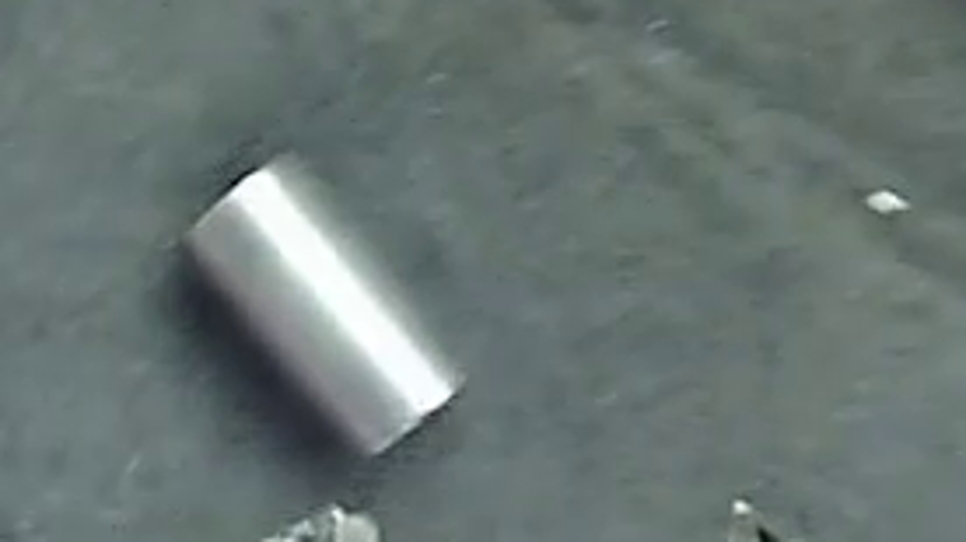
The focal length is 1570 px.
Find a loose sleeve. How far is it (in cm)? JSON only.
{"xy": [323, 309], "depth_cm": 19.1}
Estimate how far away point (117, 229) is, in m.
0.199
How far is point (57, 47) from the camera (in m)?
0.198
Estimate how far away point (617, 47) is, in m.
0.200
